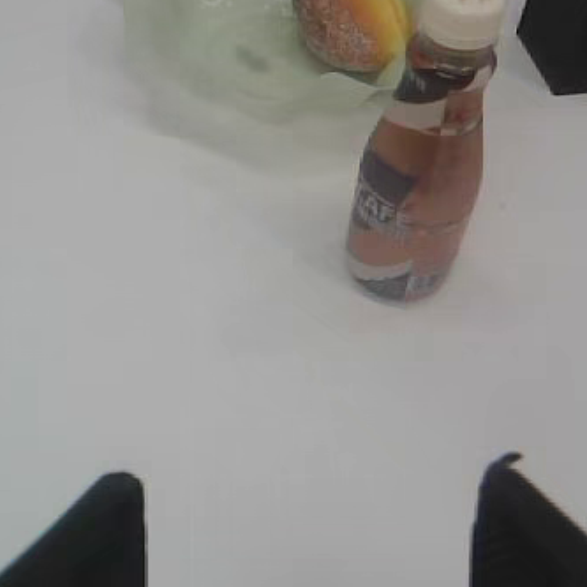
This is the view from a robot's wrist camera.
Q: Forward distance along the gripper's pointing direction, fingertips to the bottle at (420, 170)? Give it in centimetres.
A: Estimated 28.3 centimetres.
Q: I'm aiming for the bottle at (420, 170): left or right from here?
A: From what I can see, right.
